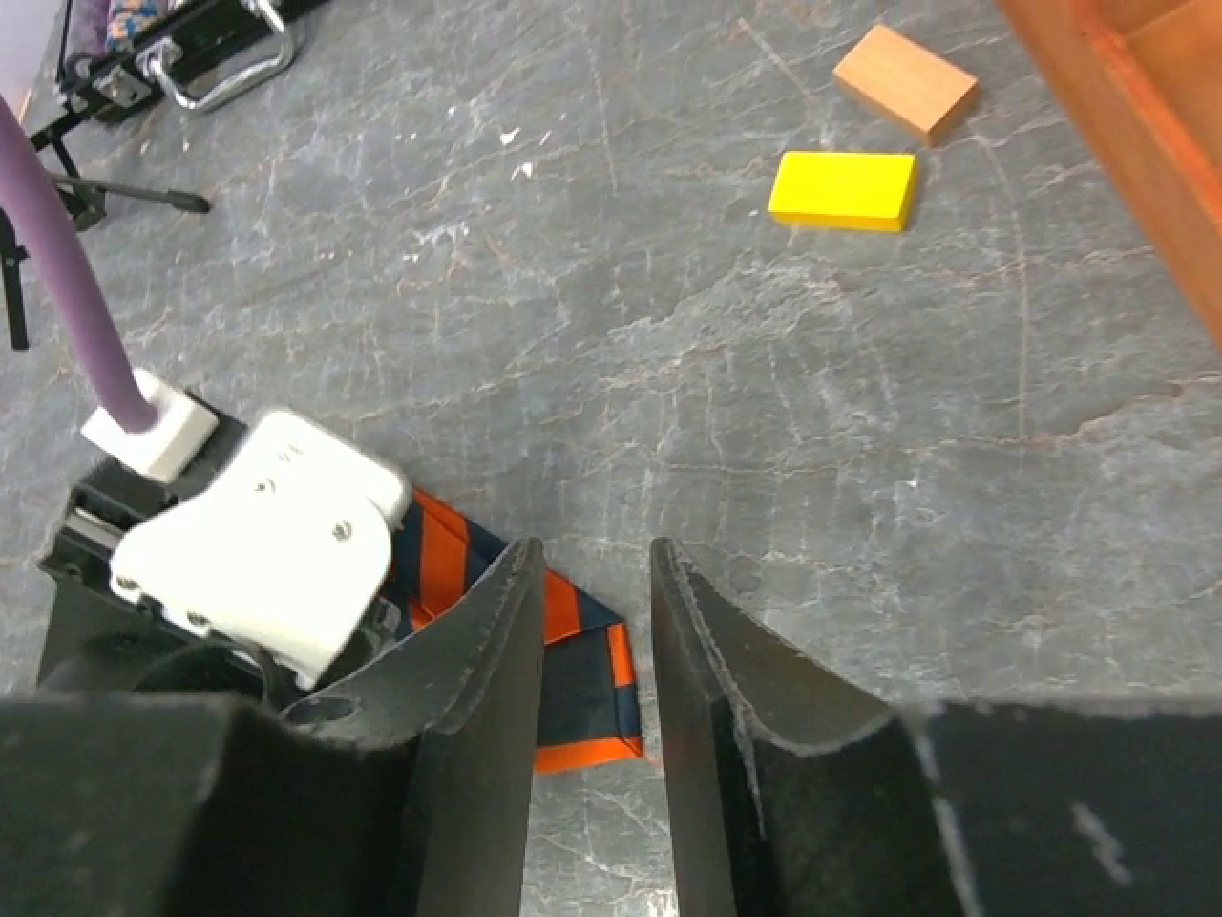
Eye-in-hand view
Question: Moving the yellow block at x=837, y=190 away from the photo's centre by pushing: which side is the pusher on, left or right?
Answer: Left

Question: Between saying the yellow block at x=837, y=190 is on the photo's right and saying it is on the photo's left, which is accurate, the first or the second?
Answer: The first

